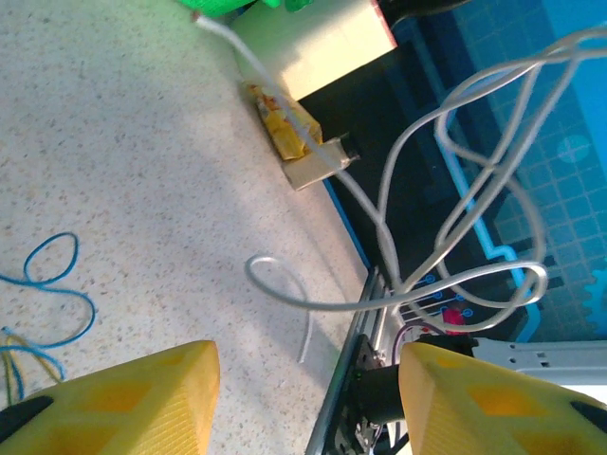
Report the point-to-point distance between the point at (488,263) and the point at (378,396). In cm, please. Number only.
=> 38.3
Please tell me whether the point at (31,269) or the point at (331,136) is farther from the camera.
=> point at (331,136)
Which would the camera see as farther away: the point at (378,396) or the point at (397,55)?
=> point at (397,55)
